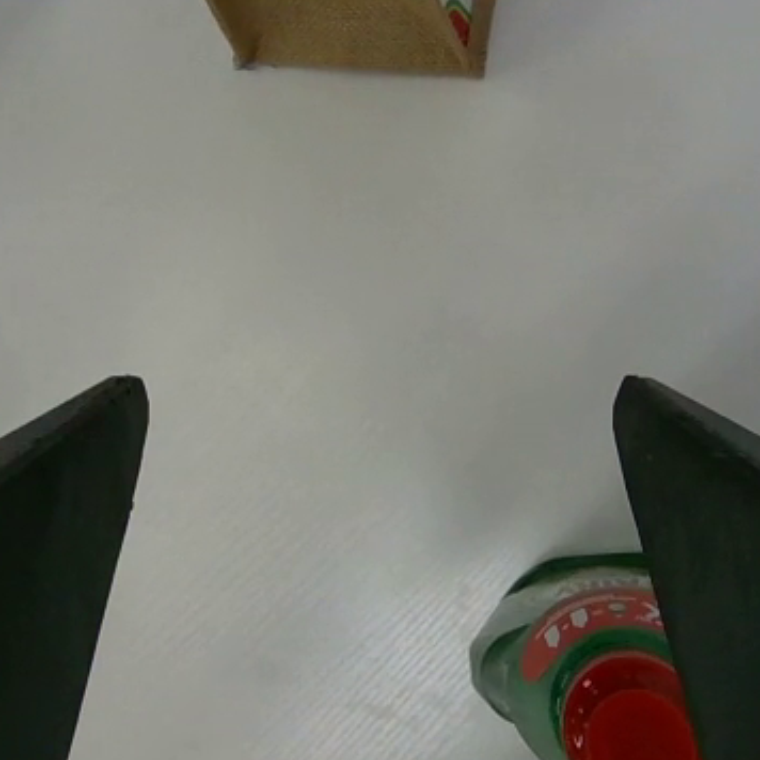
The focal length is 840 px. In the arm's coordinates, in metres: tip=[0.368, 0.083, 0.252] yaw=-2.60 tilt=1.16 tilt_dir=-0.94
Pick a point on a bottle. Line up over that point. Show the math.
Bottle: pixel (603, 697)
Spot straight below the gripper: (486, 479)
Gap right in the picture ≈ 0.037 m
Gap up in the picture ≈ -0.056 m
Picture right, in the arm's axes = (cos(yaw), sin(yaw)) = (cos(-2.60), sin(-2.60)) = (-0.857, -0.516)
Picture up, in the arm's axes = (-sin(yaw), cos(yaw)) = (0.516, -0.857)
Move = gap right · picture right + gap up · picture up = 0.037 · (-0.857, -0.516) + (-0.056) · (0.516, -0.857) = (-0.061, 0.029) m
Target = tip + move = (0.368, 0.083) + (-0.061, 0.029) = (0.307, 0.112) m
Length of the move = √((-0.061)² + 0.029²) = 0.068 m
Lined up before the move (within 0.02 m)? 0.068 ≥ 0.02, so no
